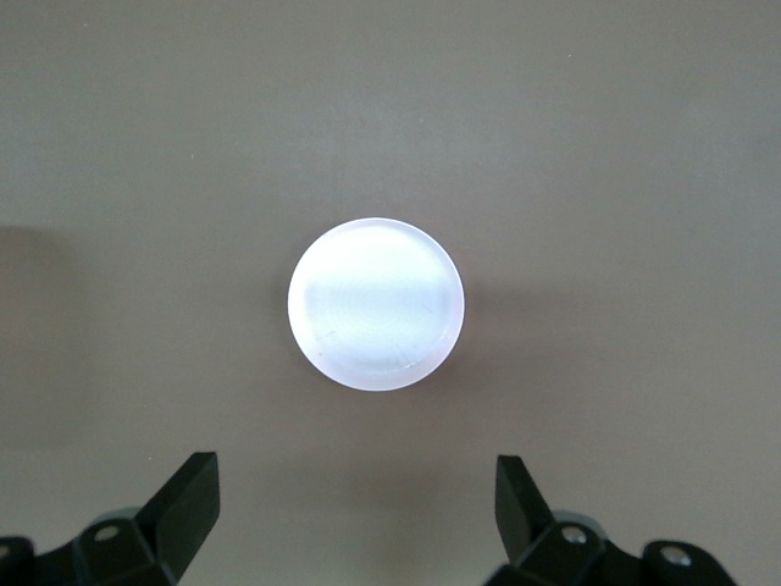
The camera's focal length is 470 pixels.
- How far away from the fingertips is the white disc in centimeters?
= 35.0
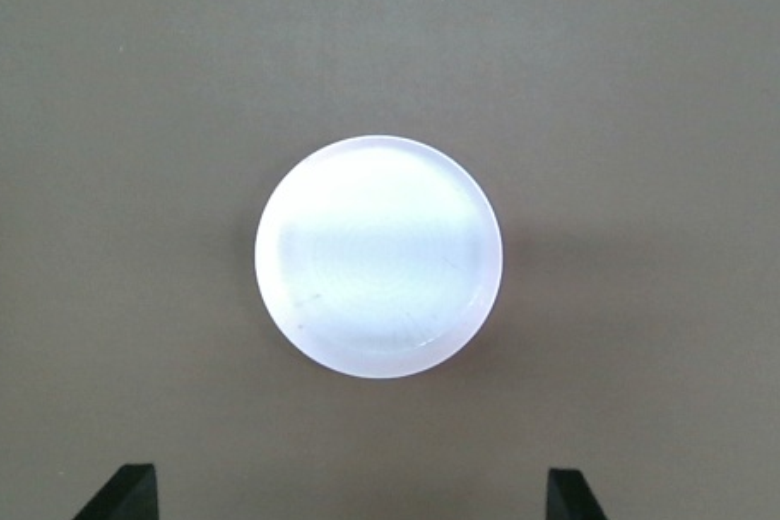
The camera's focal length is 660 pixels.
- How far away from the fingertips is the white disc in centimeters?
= 34.9
